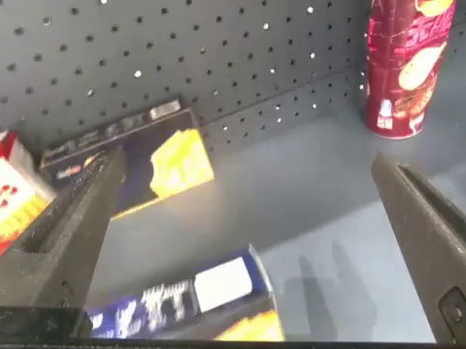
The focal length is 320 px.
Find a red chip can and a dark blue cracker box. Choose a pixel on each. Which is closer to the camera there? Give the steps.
Red chip can: at (410, 22), depth ≈ 27.5 cm
Dark blue cracker box: at (216, 305), depth ≈ 16.8 cm
Depths: 16.8 < 27.5
Answer: dark blue cracker box
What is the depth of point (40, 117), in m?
0.30
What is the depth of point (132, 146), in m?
0.32
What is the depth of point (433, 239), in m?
0.08
